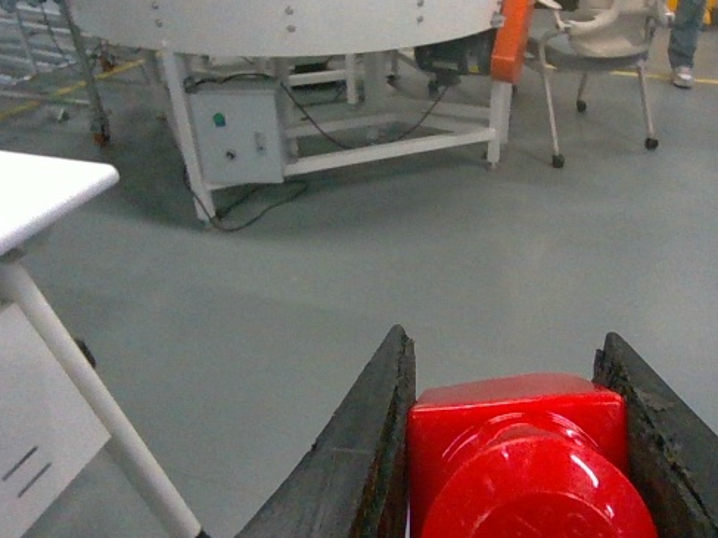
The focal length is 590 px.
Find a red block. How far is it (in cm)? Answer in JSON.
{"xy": [521, 460], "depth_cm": 7.0}
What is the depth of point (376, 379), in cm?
8.3
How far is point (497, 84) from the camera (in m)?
2.250
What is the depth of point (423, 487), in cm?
8.0
